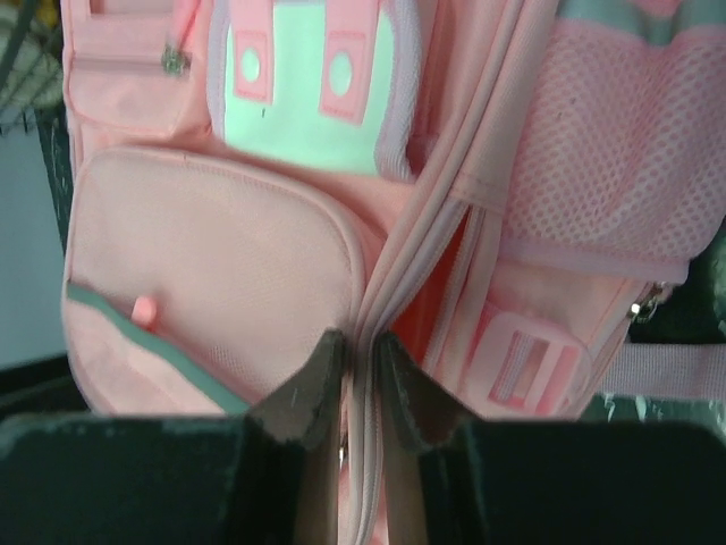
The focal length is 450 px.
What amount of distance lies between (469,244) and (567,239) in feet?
0.101

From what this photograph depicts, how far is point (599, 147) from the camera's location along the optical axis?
0.411 feet

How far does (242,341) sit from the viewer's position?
19.4 centimetres

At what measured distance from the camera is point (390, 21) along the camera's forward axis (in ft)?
0.404

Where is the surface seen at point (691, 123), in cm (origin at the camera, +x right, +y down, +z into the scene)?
(8.8, -4.2, 11.9)

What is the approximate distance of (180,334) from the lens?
221mm

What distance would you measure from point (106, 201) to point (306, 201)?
14.4cm

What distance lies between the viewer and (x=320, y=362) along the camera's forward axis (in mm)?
119

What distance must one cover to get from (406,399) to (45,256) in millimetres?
758

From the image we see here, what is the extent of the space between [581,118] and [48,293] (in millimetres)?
770

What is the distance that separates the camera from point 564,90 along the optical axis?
0.396 feet

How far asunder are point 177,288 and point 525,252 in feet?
0.532

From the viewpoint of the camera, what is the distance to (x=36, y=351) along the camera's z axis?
64.8 cm

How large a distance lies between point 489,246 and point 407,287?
1.08 inches

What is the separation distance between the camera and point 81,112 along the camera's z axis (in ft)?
0.744

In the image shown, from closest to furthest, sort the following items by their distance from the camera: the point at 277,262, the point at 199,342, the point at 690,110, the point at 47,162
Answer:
1. the point at 690,110
2. the point at 277,262
3. the point at 199,342
4. the point at 47,162

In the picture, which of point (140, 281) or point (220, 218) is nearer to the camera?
point (220, 218)

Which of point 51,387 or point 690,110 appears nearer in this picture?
point 690,110

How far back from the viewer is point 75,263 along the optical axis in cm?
27.4

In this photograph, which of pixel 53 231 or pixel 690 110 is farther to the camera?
pixel 53 231

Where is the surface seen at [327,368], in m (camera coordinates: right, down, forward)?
(-0.010, 0.023, 0.114)

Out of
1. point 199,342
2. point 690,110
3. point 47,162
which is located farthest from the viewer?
point 47,162

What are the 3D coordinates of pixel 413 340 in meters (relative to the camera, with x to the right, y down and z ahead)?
(0.015, 0.020, 0.143)
